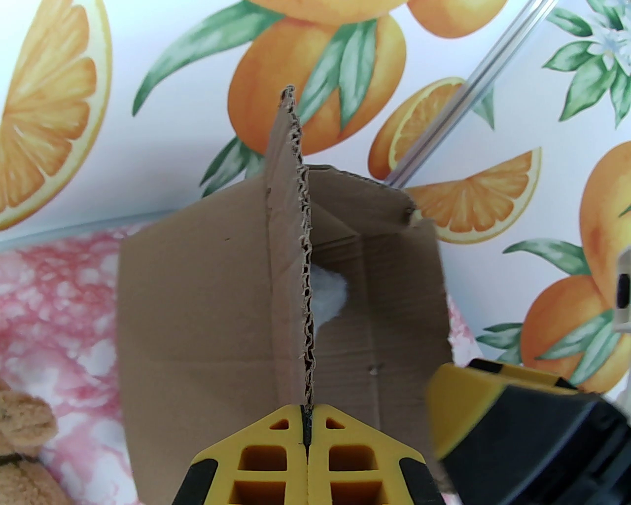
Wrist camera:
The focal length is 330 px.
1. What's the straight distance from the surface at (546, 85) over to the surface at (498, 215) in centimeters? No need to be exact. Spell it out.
Twenty-eight centimetres
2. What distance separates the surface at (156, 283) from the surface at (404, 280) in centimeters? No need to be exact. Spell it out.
Eighteen centimetres
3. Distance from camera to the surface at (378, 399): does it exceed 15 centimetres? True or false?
True
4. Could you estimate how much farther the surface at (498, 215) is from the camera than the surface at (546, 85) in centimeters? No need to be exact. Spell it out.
Fifteen centimetres
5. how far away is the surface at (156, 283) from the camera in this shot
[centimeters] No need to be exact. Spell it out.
Nineteen centimetres
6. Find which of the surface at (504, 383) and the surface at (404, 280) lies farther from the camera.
The surface at (404, 280)
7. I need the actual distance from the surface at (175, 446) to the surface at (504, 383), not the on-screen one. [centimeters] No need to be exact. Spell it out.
Seventeen centimetres
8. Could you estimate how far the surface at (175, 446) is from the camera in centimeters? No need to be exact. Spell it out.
Sixteen centimetres
